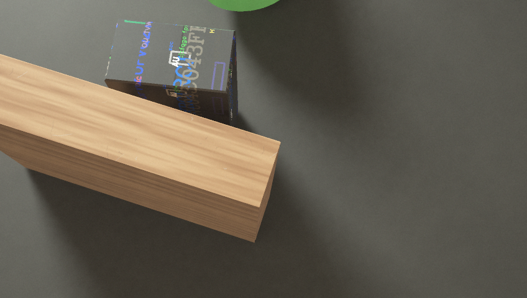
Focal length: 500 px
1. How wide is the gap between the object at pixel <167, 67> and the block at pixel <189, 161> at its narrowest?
approximately 0.5 cm
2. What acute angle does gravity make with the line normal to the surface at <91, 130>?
approximately 0°
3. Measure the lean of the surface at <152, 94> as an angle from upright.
approximately 0°
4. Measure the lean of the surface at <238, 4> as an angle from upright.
approximately 0°
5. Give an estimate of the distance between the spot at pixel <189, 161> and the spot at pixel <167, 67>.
approximately 5.1 cm
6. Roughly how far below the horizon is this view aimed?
approximately 71°
